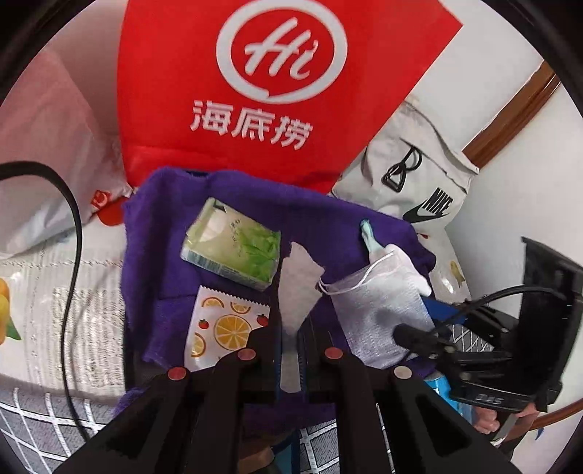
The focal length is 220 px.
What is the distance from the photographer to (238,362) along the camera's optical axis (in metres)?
0.072

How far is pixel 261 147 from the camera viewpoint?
6.83 inches

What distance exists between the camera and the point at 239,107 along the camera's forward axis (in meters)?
0.136

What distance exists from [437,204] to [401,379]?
32.4 cm

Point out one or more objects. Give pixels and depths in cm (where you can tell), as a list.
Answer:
- white cloth wipe (295, 281): 12.2 cm
- red paper bag (277, 91): 12.8 cm
- purple towel (164, 255): 15.8 cm
- white plastic bag (47, 146)
- orange-print packet (218, 325): 14.5 cm
- sheer mesh pouch (379, 310)

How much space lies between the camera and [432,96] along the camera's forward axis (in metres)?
0.275

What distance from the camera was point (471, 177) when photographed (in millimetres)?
319

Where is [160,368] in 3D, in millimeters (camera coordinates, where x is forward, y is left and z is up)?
(101, 73, -66)

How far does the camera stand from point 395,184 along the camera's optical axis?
9.73 inches

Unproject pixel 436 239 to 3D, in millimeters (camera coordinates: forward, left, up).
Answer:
(417, -330, 31)

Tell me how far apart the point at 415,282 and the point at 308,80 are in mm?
202

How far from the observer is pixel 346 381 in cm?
6.3

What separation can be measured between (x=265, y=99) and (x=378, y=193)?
18.3cm

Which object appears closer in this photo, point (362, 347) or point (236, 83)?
point (236, 83)

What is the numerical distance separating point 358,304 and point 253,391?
0.150 metres

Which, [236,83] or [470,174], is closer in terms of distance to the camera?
[236,83]

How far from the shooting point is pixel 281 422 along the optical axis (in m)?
0.116

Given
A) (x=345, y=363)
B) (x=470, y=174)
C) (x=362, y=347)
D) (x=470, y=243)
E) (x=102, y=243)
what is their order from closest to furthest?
(x=345, y=363) < (x=102, y=243) < (x=362, y=347) < (x=470, y=174) < (x=470, y=243)
